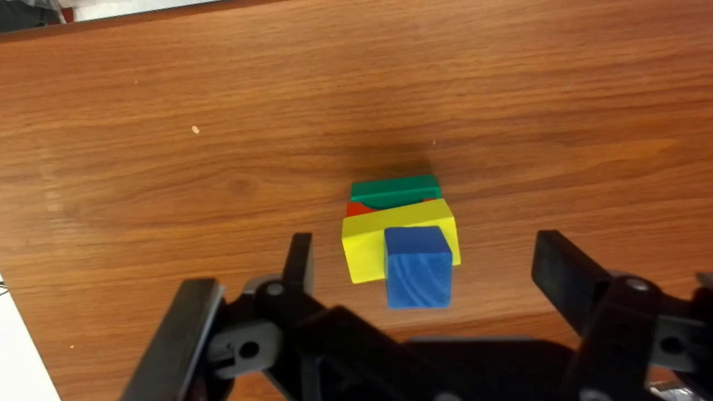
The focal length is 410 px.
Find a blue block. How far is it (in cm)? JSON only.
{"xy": [419, 273], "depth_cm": 17.7}
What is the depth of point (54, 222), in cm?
31.3
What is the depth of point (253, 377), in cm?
36.0
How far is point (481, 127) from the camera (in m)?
0.276
